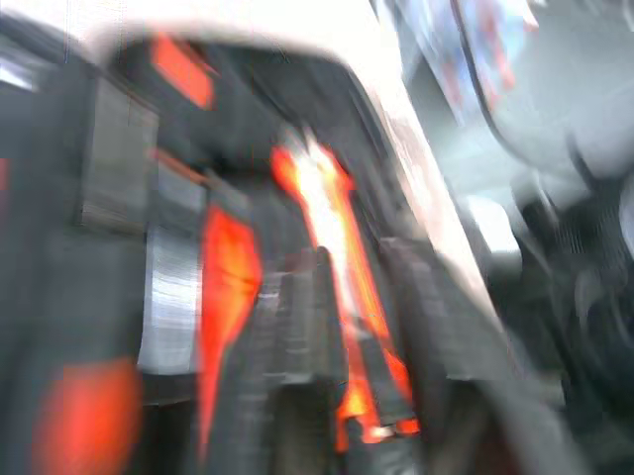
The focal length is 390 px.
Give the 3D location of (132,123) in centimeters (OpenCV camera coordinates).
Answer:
(-6.3, -4.0, 13.2)

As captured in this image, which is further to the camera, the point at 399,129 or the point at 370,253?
the point at 399,129

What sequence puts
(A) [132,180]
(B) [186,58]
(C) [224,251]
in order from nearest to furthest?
(A) [132,180] < (C) [224,251] < (B) [186,58]

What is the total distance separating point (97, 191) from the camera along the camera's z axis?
0.360 ft

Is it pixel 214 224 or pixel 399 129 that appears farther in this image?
pixel 399 129

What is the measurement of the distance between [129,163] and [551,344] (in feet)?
0.99

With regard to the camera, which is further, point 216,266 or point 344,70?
point 344,70

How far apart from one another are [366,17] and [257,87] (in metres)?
0.16

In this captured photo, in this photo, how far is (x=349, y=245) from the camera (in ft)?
0.54

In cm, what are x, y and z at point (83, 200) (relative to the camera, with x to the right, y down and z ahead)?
(-6.5, -1.1, 10.8)

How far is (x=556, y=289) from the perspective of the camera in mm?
306

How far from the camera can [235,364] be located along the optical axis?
5.6 cm

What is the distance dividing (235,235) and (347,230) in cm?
4.8

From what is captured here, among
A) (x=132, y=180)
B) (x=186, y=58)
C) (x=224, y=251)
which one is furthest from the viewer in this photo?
(x=186, y=58)

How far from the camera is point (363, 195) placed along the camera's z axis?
0.18 metres

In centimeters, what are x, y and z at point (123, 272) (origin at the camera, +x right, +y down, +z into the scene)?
(-5.1, 0.9, 10.2)

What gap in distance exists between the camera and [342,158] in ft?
0.64

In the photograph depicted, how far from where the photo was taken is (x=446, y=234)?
20.0cm

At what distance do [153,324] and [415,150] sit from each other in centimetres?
18.3

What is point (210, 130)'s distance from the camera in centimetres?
18.4

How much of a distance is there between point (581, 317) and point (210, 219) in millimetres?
275

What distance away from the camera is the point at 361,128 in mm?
211

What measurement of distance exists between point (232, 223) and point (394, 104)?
15.2cm
